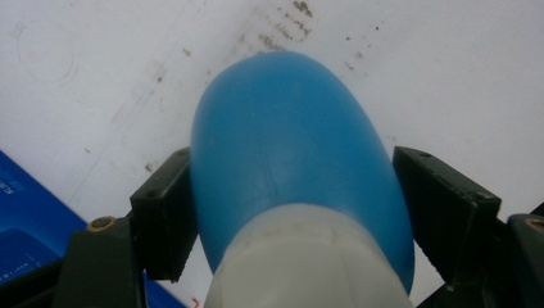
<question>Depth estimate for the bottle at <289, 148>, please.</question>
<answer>5.0 cm</answer>
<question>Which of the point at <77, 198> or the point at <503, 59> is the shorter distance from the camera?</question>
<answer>the point at <503, 59></answer>
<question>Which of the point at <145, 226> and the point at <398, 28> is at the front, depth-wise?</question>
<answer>the point at <145, 226></answer>
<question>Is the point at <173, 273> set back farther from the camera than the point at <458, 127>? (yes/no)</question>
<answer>no</answer>
